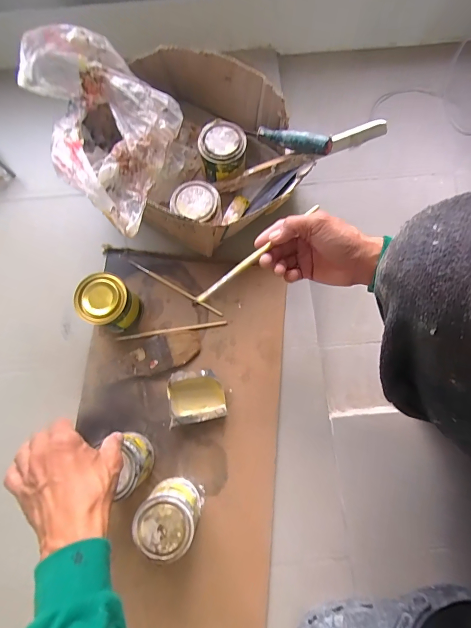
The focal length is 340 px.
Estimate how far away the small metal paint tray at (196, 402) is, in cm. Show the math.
Opposite edges: (167, 399), (225, 399)
Real size across the line of sight ≈ 8.4 cm
Apparent size = 225 − 167 = 58 px
Distance from the camera = focal length × real size / apparent size = 340 × 8.4 / 58 = 49.2 cm
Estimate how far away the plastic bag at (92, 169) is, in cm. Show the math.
Opposite edges: (21, 37), (161, 171)
Real size across the line of sight ≈ 26.2 cm
Apparent size = √((161 − 21)² + (171 − 37)²) = 194 px
Distance from the camera = focal length × real size / apparent size = 340 × 26.2 / 194 = 45.9 cm
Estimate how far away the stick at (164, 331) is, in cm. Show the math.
Opposite edges: (115, 339), (227, 323)
Real size across the line of sight ≈ 17.6 cm
Apparent size = √((227 − 115)² + (339 − 323)²) = 113 px
Distance from the camera = focal length × real size / apparent size = 340 × 17.6 / 113 = 53.0 cm
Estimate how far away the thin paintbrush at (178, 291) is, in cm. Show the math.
Opposite edges: (130, 260), (222, 316)
Real size across the line of sight ≈ 17.3 cm
Apparent size = √((222 − 130)² + (316 − 260)²) = 108 px
Distance from the camera = focal length × real size / apparent size = 340 × 17.3 / 108 = 54.5 cm
